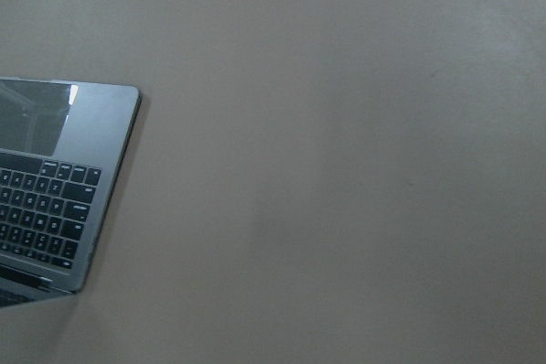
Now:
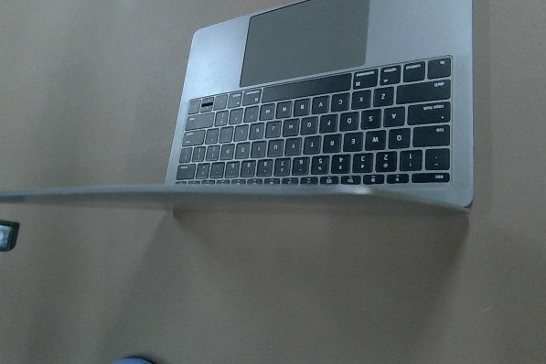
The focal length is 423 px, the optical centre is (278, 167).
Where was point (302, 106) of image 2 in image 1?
[5, 177]
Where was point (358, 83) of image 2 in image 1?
[43, 170]
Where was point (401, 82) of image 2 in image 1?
[69, 180]
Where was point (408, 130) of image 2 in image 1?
[60, 220]
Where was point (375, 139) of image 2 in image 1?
[40, 221]
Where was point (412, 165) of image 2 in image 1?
[54, 250]
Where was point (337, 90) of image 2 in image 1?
[30, 171]
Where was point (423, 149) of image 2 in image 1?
[64, 239]
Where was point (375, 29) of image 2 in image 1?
[67, 128]
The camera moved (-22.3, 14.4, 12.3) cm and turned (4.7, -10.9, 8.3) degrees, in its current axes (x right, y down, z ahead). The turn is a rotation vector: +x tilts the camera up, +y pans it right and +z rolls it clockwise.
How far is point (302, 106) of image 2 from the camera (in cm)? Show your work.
Same point in image 1: (5, 177)
Lens distortion: small
With the camera's turn undone = (5, 177) rotated by (-4.7, 10.9, -8.3) degrees = (112, 240)
Disparity in x = 112 - 302 = -190 px
Pixels from centre = 112 - 278 = -166 px
Depth = (focal length * move right - pixels from centre * move ahead) / disparity = (423 * (-22.3) - (-166) * 12.3) / (-190) = (-9432.9 - (-2041.8)) / (-190) = -7391.1 / (-190) = 38.9 cm
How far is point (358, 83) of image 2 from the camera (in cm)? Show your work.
Same point in image 1: (43, 170)
Lens distortion: small
With the camera's turn undone = (43, 170) rotated by (-4.7, 10.9, -8.3) degrees = (143, 229)
Disparity in x = 143 - 358 = -215 px
Pixels from centre = 143 - 278 = -135 px
Depth = (focal length * move right - pixels from centre * move ahead) / disparity = (423 * (-22.3) - (-135) * 12.3) / (-215) = (-9432.9 - (-1660.5)) / (-215) = -7772.4 / (-215) = 36.2 cm
